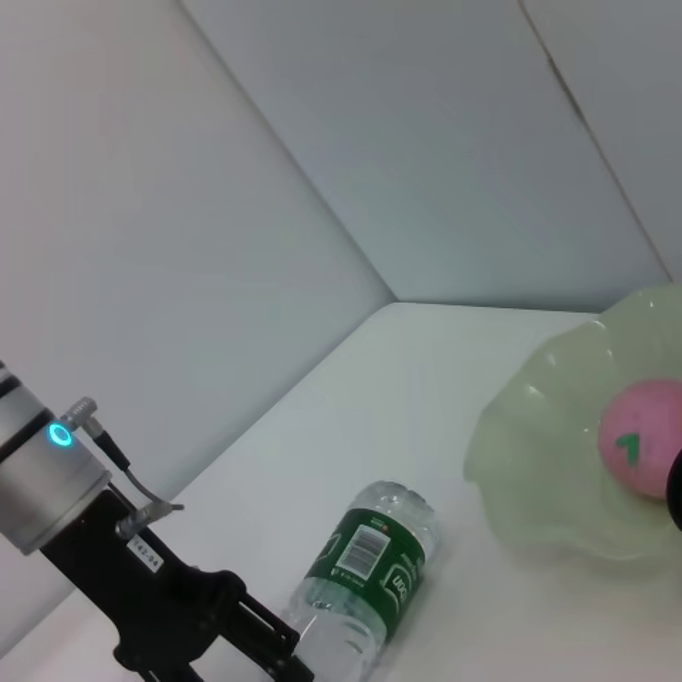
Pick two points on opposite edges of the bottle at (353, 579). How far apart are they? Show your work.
Actual size ≈ 5.9 cm
Opposite edges: (317, 558), (404, 609)
Apparent size = sqrt((404 - 317)^2 + (609 - 558)^2) = 101 px
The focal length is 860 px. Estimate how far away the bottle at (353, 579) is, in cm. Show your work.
Depth = focal length * actual size / apparent size = 860 * 5.9 / 101 = 50.2 cm
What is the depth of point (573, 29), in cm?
53.1
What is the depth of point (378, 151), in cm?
78.4
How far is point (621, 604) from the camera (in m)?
0.443
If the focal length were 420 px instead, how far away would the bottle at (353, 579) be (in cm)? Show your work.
Depth = focal length * actual size / apparent size = 420 * 5.9 / 101 = 24.5 cm
